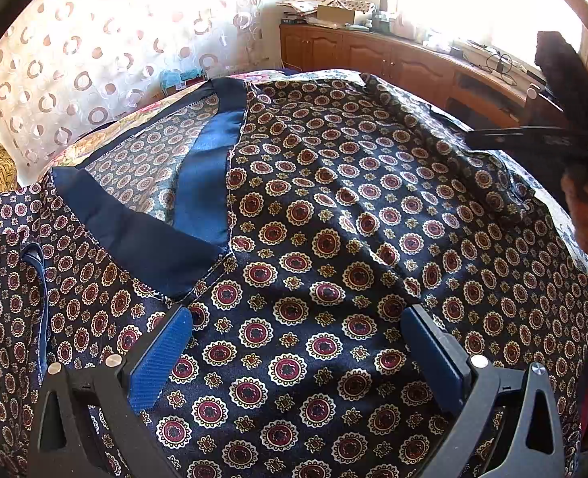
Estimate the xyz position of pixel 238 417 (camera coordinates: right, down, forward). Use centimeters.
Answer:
(-2.3, 7.2, 7.9)

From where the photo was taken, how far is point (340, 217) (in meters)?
0.14

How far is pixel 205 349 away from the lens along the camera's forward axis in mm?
96

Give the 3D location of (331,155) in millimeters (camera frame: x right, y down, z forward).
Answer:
(28, -62, 177)

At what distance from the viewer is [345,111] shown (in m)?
0.22

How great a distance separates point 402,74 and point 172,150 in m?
1.29

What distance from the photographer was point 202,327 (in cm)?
10.2

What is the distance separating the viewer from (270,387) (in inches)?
3.44

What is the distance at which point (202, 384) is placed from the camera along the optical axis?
87mm

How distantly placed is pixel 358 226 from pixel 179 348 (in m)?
0.11

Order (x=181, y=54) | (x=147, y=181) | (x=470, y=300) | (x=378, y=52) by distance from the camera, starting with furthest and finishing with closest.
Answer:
(x=181, y=54)
(x=378, y=52)
(x=147, y=181)
(x=470, y=300)

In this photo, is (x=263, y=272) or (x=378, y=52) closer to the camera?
(x=263, y=272)

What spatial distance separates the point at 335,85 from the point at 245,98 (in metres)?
0.10

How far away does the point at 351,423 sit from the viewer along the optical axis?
7.8 centimetres

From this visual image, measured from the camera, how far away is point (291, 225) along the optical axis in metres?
0.14

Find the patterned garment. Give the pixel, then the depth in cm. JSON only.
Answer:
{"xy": [342, 219], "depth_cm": 13.5}

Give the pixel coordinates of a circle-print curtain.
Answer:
(100, 50)

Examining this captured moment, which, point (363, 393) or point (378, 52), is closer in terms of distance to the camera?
point (363, 393)

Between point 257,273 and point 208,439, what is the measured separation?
0.08 metres
